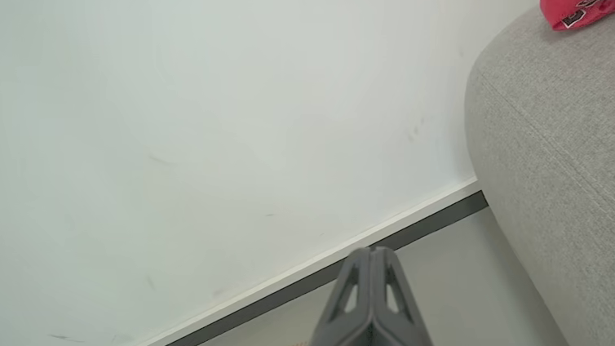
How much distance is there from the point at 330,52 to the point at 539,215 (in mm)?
386

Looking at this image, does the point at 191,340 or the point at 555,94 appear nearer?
the point at 555,94

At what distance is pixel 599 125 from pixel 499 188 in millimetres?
132

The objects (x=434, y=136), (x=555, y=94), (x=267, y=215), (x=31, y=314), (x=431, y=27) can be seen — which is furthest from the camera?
(x=31, y=314)

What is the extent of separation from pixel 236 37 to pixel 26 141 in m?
0.353

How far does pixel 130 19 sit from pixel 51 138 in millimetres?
224

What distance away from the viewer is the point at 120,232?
2.422 ft

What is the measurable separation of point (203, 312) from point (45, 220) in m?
0.323

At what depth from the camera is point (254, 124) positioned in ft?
2.066

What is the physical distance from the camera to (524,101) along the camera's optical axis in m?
0.312

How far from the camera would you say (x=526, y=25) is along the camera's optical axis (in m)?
0.373

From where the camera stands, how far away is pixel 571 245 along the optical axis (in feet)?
0.746

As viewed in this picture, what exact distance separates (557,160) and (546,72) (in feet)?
0.294

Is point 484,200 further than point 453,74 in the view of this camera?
Yes

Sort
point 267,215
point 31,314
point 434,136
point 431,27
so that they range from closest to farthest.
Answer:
point 431,27 < point 434,136 < point 267,215 < point 31,314

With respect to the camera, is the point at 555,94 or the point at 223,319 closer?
the point at 555,94

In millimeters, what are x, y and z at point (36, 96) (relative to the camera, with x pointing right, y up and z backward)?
(-367, 100, -617)

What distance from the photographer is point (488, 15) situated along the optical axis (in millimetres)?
539

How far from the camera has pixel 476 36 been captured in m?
0.554

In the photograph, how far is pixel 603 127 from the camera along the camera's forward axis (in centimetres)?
22.8

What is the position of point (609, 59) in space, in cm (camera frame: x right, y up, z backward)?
(20.7, 8.1, -25.5)

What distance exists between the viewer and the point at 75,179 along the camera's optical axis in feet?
2.241

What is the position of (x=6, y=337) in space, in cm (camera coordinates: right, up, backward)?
(-63.7, -34.9, -88.2)
